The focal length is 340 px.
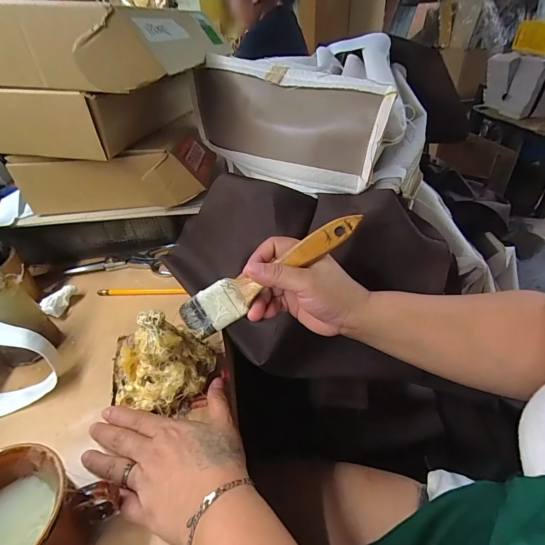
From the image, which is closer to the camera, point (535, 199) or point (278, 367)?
point (278, 367)

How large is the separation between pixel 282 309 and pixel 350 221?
0.11 meters

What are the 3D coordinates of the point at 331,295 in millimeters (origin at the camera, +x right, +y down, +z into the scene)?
(47, 19, 268)

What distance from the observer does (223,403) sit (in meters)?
0.30

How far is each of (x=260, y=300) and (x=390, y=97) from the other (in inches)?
8.82

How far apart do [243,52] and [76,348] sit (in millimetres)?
1001

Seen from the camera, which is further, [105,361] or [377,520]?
[105,361]

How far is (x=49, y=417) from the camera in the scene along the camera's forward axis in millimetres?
324

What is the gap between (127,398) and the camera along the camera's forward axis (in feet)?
1.01

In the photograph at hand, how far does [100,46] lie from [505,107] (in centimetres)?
177.9

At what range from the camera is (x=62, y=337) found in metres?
0.41

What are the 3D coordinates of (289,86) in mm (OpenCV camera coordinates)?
(19, -204, 368)

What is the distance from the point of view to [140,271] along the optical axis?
0.50m

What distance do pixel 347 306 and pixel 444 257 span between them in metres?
0.14

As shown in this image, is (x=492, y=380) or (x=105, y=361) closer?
(x=492, y=380)

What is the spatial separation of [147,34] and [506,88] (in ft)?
5.73

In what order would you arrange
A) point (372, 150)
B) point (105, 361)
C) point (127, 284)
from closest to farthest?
point (372, 150)
point (105, 361)
point (127, 284)

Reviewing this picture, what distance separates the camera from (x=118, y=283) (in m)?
0.49

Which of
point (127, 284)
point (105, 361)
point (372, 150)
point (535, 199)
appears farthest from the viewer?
point (535, 199)

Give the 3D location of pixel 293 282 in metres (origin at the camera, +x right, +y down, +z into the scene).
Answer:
(0.017, 0.008, 0.268)

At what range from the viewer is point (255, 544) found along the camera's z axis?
0.19 m

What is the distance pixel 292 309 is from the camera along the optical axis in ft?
1.06

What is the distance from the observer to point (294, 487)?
1.348ft
